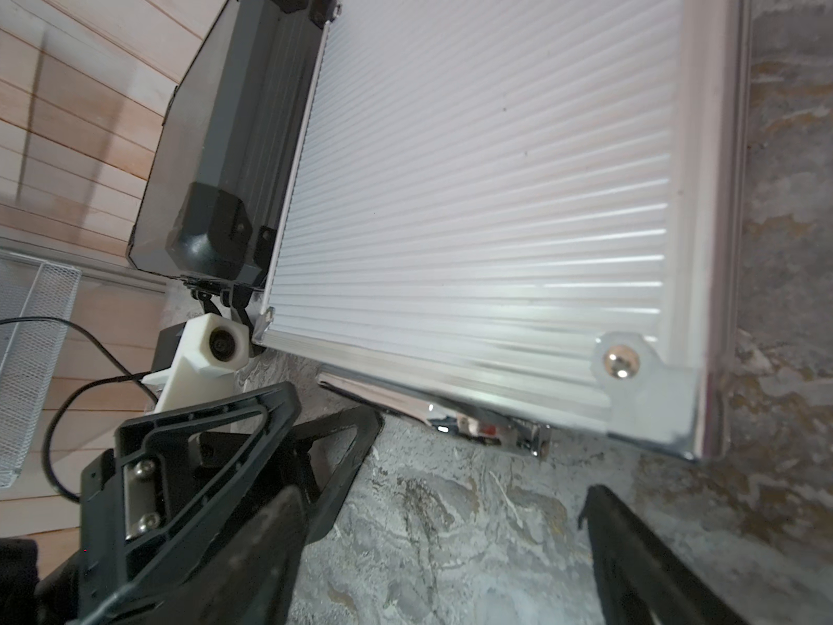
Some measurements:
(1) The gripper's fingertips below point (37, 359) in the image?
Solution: Yes.
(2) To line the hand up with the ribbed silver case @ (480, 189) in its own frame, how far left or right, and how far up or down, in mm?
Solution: 9 mm to the right and 70 mm up.
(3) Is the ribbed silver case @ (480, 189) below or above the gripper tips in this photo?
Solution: Above.
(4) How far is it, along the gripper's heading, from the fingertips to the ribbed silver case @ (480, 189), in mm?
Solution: 50 mm.
